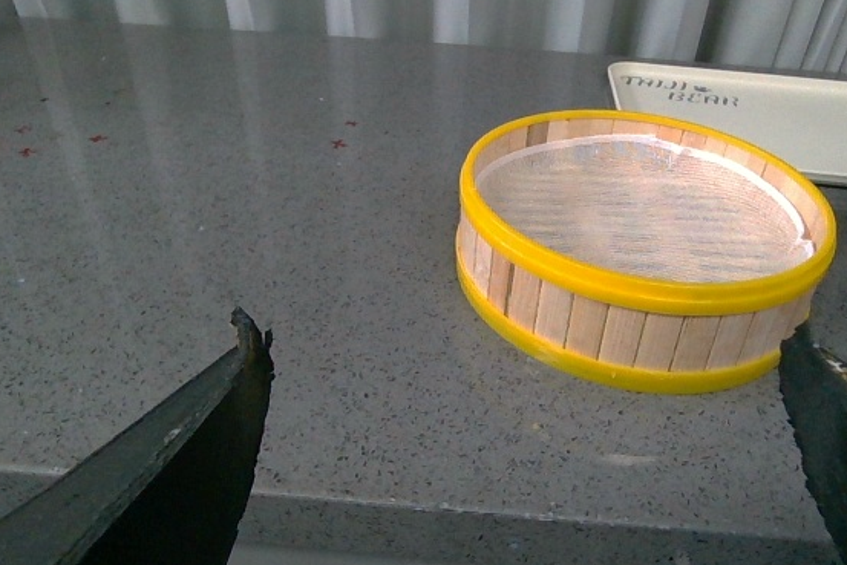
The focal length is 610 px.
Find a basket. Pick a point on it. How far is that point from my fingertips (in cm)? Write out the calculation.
Where the fingertips would meet: pixel (518, 359), depth ≈ 10.2 cm
Basket: pixel (696, 320), depth ≈ 28.6 cm
Forward = object depth − fingertip depth = 28.6 − 10.2 = 18.4 cm
Right of the fingertips ≈ 10.0 cm
Down from the fingertips ≈ 2.1 cm
Total distance = √(forward² + right² + down²) = √(18.4² + 10.0² + 2.1²) = 21.0 cm
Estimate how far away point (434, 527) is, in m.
0.26
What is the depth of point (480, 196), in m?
0.34
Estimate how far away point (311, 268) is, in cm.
38.5
